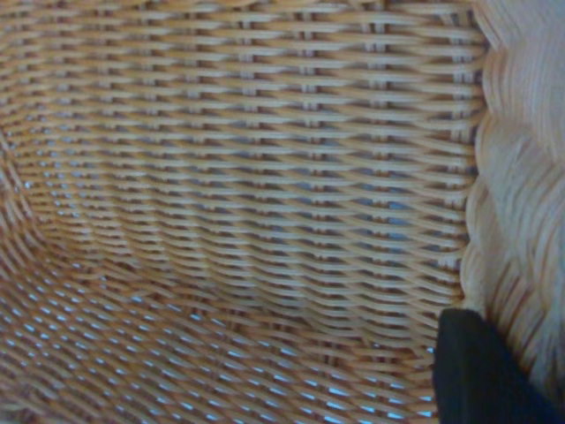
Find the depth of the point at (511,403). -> I'd estimate 0.085 m.
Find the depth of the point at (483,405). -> I'd estimate 0.084 m.
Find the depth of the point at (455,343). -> I'd estimate 0.107 m.
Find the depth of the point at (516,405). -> I'd estimate 0.084 m.
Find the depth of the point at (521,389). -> I'd estimate 0.089 m.
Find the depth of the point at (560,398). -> I'd estimate 0.093 m.
